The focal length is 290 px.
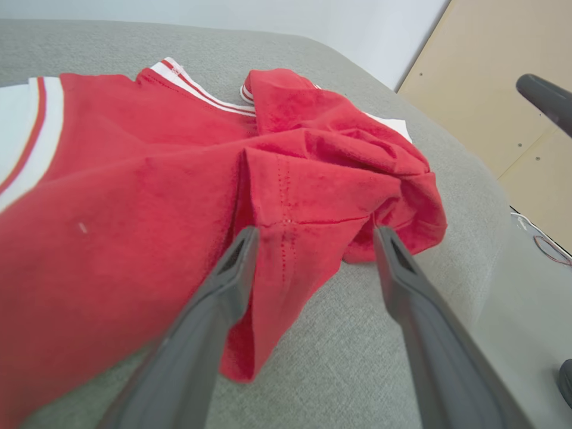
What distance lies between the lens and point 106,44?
26.9 centimetres

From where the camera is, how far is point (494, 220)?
31.3 cm

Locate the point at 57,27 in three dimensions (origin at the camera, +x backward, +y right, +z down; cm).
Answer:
(-26.8, -20.9, -17.1)

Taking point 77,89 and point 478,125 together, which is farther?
point 478,125

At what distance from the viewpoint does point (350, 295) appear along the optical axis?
18.1cm

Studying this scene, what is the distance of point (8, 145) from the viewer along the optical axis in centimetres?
14.6

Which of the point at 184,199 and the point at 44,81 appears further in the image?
the point at 44,81

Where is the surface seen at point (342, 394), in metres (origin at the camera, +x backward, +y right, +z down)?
(-0.143, 0.028, 0.089)

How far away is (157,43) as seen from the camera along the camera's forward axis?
30.6 centimetres

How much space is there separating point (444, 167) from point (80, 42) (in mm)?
404

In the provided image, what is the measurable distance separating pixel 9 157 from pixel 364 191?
0.561ft

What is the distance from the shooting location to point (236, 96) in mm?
275

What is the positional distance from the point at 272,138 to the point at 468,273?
0.209 m

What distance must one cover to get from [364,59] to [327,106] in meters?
0.923

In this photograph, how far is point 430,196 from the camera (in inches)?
6.74

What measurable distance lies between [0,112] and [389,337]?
0.824ft

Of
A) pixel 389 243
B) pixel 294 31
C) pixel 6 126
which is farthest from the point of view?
pixel 294 31

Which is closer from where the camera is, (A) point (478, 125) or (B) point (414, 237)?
(B) point (414, 237)

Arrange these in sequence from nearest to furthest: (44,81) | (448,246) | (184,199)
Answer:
1. (184,199)
2. (44,81)
3. (448,246)

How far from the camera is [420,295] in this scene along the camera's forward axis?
72 millimetres

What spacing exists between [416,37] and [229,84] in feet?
3.815

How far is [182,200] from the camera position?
119 mm

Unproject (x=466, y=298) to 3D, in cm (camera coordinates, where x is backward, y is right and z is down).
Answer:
(-21.7, 14.0, 6.6)
